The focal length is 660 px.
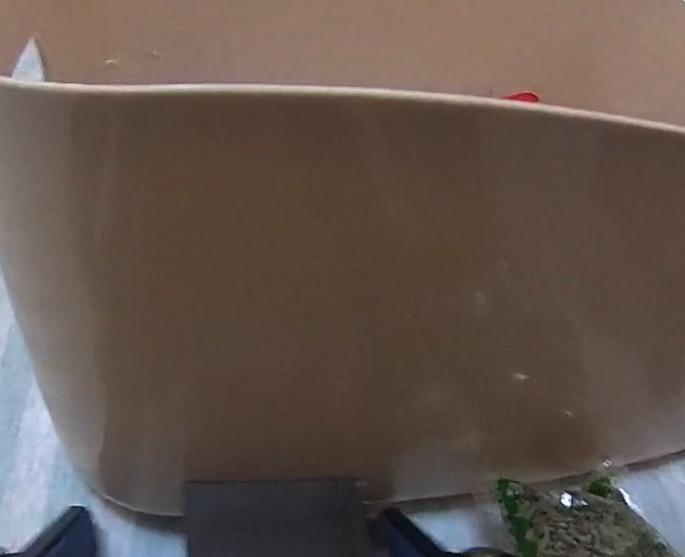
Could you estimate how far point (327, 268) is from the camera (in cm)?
9.8

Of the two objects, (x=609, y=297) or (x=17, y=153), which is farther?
(x=609, y=297)

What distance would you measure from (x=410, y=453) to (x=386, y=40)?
0.645 ft

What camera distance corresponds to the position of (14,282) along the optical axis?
10.5 cm

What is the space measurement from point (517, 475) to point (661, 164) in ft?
0.304

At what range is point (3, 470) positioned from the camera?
0.504ft

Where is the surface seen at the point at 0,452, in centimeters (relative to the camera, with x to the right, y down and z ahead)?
(-9.3, 4.6, 15.8)

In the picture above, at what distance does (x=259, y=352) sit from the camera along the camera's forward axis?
0.109 meters

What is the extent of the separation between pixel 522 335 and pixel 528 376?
0.048 feet

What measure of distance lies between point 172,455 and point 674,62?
295 millimetres

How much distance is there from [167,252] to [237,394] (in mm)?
35

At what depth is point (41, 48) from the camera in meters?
0.184

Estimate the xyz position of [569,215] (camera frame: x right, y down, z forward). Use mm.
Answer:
(36, -10, 99)

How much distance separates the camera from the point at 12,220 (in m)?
0.091

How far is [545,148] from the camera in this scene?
8.9cm

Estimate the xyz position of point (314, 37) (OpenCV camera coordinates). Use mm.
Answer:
(-9, -102, 267)

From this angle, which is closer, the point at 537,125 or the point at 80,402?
the point at 537,125

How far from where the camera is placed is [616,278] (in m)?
0.112

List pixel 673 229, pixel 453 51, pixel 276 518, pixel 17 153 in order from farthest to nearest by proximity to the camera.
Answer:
pixel 453 51 → pixel 276 518 → pixel 673 229 → pixel 17 153

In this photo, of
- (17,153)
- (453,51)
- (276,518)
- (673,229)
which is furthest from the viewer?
(453,51)

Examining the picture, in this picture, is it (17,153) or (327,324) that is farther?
(327,324)

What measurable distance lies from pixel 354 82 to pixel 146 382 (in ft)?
0.702

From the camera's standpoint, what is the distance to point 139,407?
0.380ft
